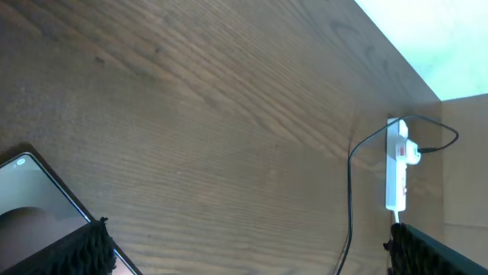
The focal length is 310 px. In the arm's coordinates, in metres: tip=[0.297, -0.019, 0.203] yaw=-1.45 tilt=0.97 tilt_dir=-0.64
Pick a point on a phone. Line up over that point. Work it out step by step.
Phone: at (17, 203)
Going straight down, the gripper lands at: (67, 207)
Gap right in the image ≈ -0.033 m
Gap up in the image ≈ 0.004 m
Image right, in the arm's axes = (cos(yaw), sin(yaw)) = (cos(-1.45), sin(-1.45)) = (0.121, -0.993)
Image up, in the arm's axes = (-sin(yaw), cos(yaw)) = (0.993, 0.121)
Move = gap right × image right + gap up × image up = -0.033 × (0.121, -0.993) + 0.004 × (0.993, 0.121) = (0.000, 0.033) m
New position = tip + move = (0.297, -0.019) + (0.000, 0.033) = (0.297, 0.014) m
Distance to move = √(0.000² + 0.033²) = 0.033 m
Lined up before the move (within 0.02 m)? 0.033 ≥ 0.02, so no
